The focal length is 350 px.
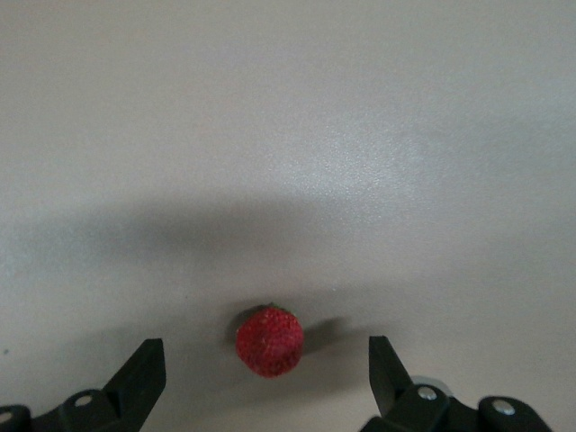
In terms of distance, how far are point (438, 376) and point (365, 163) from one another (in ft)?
0.385

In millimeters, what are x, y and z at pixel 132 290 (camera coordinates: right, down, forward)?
(-78, 36, 172)

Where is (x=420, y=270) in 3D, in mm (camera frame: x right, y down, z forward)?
(66, 27, 177)

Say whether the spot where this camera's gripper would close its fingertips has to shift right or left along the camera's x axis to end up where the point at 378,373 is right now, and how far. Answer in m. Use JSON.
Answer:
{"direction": "right", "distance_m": 0.045}

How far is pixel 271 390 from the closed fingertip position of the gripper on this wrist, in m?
0.033

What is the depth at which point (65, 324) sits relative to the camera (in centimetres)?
17.1

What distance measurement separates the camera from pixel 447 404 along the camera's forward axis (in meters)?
0.100

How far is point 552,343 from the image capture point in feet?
0.595

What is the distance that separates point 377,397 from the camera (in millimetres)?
135

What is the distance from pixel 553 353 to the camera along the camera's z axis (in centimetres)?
18.1

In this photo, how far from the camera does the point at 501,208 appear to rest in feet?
0.580

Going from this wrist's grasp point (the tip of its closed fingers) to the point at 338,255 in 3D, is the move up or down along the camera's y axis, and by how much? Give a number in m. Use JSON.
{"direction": "up", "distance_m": 0.041}

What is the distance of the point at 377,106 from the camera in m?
0.172

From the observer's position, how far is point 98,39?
166mm

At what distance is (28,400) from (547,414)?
26.7 centimetres

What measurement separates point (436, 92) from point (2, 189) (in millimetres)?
218

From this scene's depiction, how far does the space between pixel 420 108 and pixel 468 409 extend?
0.434ft

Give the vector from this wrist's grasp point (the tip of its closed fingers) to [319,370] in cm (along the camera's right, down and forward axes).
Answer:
(2.6, 1.9, 1.5)

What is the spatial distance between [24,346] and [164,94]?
5.60 inches

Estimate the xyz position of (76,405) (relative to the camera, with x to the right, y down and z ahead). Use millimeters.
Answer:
(-63, 55, 101)

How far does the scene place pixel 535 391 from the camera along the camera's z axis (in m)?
0.182

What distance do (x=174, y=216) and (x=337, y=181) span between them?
8.3cm
